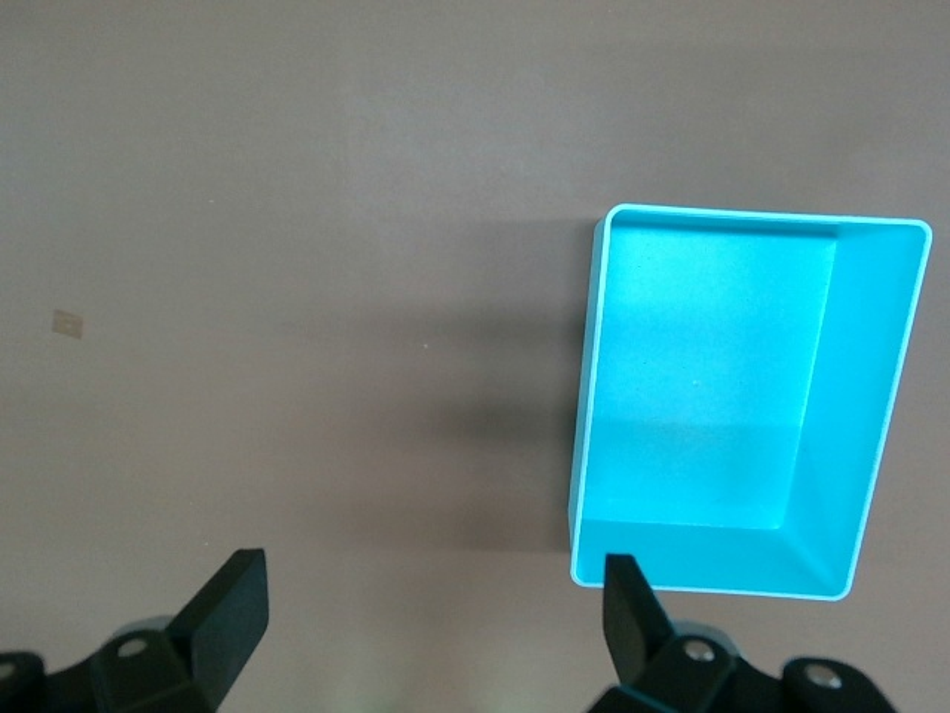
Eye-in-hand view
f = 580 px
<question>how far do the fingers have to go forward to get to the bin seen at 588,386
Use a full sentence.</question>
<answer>The approach-axis offset between the TCP and the bin seen at 588,386 is 0.308 m.</answer>
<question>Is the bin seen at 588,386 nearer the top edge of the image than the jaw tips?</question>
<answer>Yes.</answer>
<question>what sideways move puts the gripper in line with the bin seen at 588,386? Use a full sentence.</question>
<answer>The horizontal offset in the image from the tool tip to the bin seen at 588,386 is 0.104 m right.</answer>
